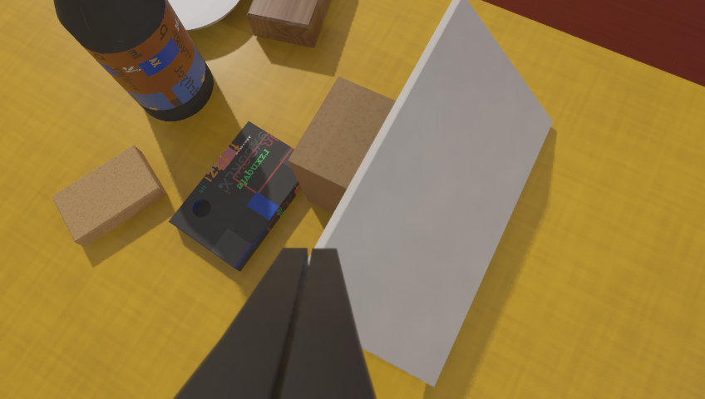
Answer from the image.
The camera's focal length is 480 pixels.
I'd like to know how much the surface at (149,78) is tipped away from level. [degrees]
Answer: Around 90 degrees
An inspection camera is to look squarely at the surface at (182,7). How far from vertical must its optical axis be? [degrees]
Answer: Around 0 degrees
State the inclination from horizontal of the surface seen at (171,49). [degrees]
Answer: Around 90 degrees
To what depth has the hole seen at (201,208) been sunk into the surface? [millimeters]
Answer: Around 5 millimetres
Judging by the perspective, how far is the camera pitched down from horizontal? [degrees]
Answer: Around 71 degrees
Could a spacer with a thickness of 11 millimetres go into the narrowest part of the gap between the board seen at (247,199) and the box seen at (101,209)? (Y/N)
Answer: Y
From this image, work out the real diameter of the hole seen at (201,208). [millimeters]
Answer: Around 11 millimetres
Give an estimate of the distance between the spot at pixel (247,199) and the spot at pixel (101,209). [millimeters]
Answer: Around 86 millimetres
